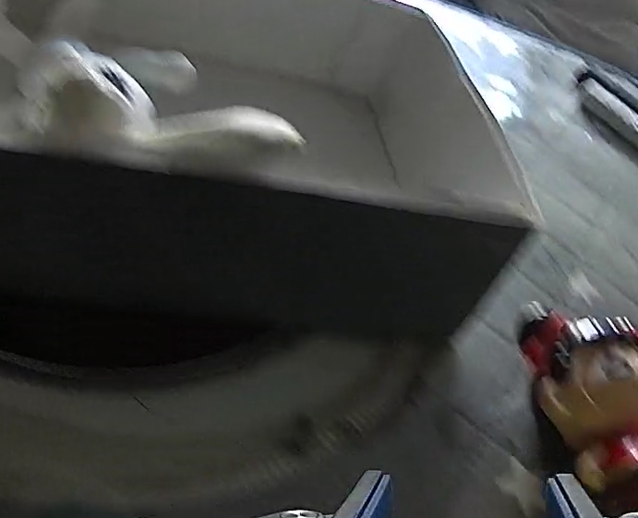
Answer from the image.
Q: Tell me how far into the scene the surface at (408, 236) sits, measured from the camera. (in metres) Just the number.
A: 0.230
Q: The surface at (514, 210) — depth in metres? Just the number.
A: 0.239
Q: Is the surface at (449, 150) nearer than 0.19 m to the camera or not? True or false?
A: False
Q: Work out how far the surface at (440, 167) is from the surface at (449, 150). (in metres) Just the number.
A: 0.009
